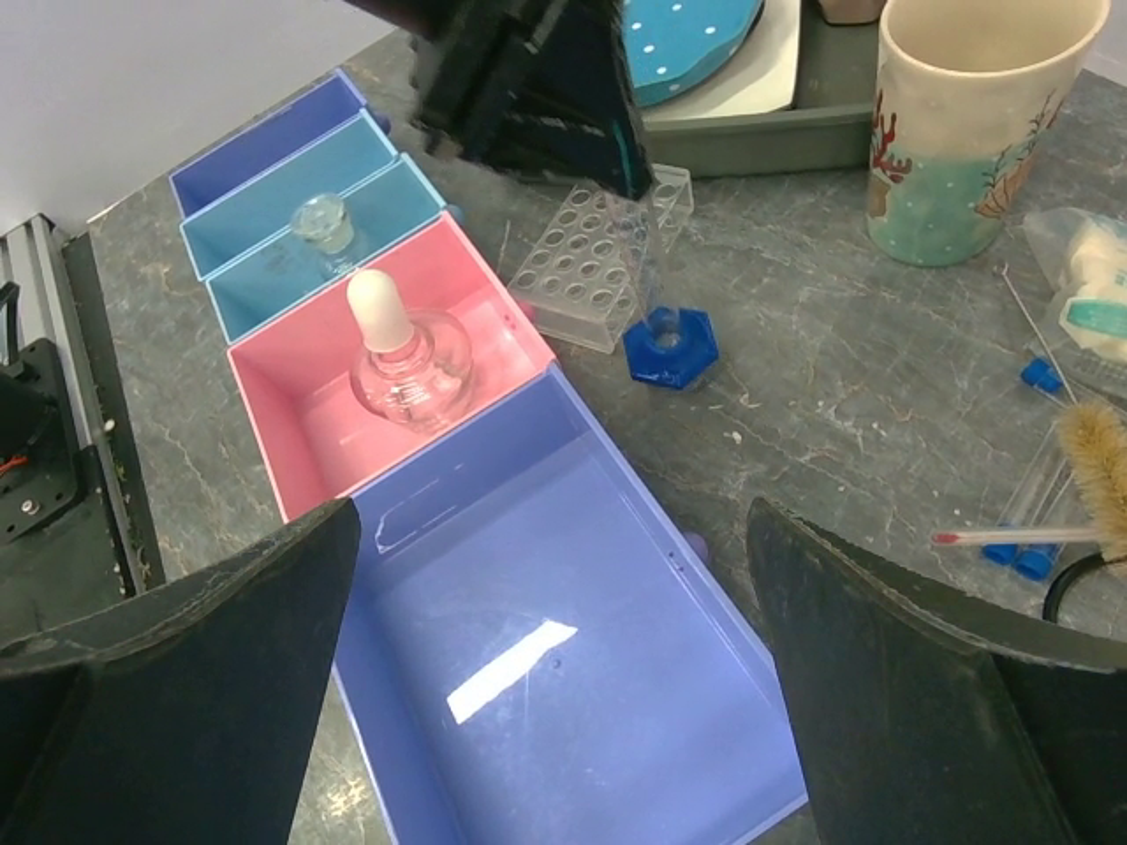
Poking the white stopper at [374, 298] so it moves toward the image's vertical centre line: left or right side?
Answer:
Left.
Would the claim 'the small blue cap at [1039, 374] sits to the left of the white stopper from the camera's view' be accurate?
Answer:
No.
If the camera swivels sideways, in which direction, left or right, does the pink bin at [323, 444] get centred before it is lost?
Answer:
Left.
